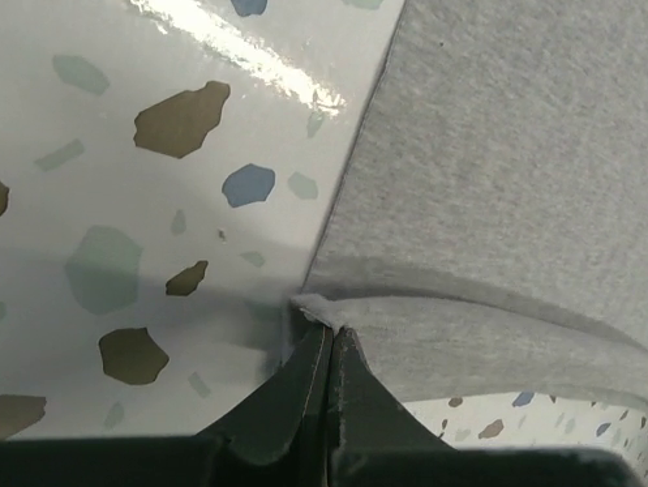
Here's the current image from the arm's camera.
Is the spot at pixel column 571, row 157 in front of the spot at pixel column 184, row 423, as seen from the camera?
No.
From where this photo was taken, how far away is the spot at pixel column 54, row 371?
13.4 cm.
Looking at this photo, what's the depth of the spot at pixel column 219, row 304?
15.3 cm.
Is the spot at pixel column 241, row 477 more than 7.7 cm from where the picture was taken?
No.
